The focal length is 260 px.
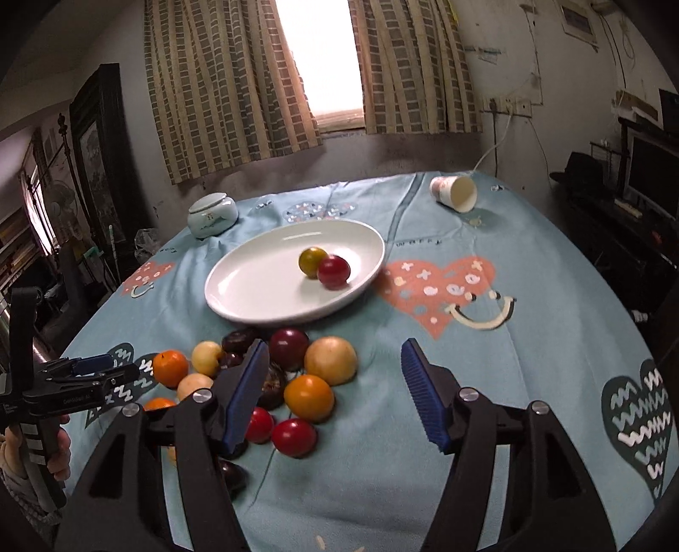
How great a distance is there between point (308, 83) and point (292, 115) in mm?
186

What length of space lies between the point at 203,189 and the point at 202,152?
0.819 ft

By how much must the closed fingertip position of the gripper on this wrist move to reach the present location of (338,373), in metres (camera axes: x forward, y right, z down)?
(0.078, 0.000, 0.043)

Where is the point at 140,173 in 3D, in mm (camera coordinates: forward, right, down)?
(1252, -1283, -678)

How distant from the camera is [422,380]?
9.1 centimetres

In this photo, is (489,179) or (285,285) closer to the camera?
(285,285)

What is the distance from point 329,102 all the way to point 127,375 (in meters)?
1.178

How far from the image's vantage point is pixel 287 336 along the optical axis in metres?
0.235

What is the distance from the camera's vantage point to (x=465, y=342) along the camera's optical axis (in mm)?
219

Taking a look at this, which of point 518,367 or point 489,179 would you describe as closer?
point 518,367

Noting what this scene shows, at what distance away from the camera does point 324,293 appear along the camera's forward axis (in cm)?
32.0

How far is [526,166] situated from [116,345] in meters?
1.499

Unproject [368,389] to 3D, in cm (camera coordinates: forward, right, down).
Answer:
(20.6, 2.7, 9.5)

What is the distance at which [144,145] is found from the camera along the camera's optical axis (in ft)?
3.736

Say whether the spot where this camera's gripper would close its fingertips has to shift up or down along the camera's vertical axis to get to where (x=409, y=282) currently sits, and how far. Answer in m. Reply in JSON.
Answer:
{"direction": "up", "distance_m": 0.031}

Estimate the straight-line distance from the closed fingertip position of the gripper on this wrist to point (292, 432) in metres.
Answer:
0.088

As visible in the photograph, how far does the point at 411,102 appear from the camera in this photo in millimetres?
763

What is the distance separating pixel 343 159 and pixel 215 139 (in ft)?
2.160

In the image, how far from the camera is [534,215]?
0.370 meters

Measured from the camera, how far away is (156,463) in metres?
0.053

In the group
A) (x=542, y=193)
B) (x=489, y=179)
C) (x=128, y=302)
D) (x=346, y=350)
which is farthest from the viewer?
(x=542, y=193)

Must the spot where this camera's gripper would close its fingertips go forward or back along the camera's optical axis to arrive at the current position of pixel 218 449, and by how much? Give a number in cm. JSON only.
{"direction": "back", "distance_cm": 7.1}

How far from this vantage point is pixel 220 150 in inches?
43.63

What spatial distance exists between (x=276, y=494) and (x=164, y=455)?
119 mm

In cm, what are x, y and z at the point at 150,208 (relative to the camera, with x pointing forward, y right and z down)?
(139.7, -126.3, -46.9)

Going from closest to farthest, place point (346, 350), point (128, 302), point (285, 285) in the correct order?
point (346, 350)
point (285, 285)
point (128, 302)

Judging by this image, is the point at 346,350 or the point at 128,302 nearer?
the point at 346,350
